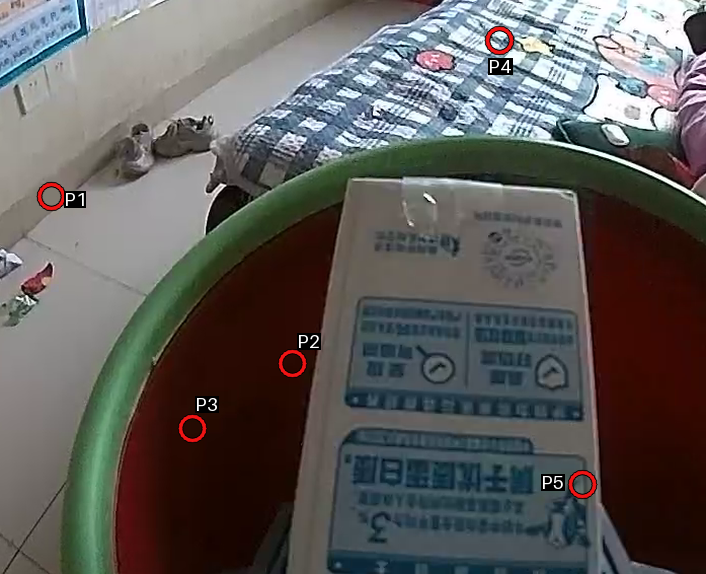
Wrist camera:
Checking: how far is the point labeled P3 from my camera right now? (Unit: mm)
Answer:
~182 mm
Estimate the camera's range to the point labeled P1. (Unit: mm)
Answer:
~1502 mm
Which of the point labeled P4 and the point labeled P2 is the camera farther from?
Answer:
the point labeled P4
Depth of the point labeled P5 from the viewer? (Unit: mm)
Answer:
~91 mm
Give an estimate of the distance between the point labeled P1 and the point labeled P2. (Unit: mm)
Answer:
~1527 mm
